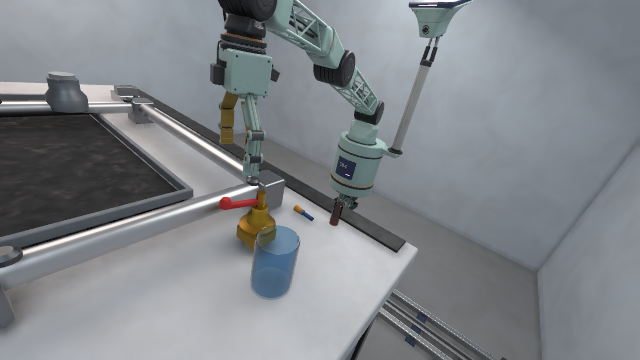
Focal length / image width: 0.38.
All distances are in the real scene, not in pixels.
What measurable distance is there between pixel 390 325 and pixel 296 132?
9.619 feet

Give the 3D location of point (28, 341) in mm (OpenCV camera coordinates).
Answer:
(-535, 296, 477)

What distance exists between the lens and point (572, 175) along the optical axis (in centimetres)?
218.9

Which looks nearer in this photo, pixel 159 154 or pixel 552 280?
pixel 159 154

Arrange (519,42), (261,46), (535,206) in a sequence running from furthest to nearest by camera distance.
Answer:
(535,206) > (519,42) > (261,46)

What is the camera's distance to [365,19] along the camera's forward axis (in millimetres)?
2923

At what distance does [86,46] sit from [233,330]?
3.20 m

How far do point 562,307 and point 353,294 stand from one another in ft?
6.38

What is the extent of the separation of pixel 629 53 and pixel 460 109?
3.631 ft

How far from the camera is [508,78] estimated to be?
2.29 meters

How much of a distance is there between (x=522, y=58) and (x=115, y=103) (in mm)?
2992

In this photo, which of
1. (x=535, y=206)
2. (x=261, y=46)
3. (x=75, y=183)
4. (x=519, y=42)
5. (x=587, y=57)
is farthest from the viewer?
(x=535, y=206)

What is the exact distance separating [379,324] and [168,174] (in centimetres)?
150.3

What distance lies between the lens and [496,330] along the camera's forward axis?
180.7 cm

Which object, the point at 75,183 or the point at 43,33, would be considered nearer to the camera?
the point at 75,183

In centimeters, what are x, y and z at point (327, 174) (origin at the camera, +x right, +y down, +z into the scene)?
(10.3, -7.5, 355.7)

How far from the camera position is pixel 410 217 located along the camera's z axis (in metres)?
2.97

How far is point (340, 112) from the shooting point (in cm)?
340.3

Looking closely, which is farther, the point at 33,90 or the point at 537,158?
the point at 537,158

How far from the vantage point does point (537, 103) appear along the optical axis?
7.269ft

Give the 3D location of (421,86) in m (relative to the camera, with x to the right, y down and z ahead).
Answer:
(0.529, -0.487, 1.356)

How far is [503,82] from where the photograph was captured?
7.610ft

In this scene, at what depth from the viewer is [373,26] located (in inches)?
113.72
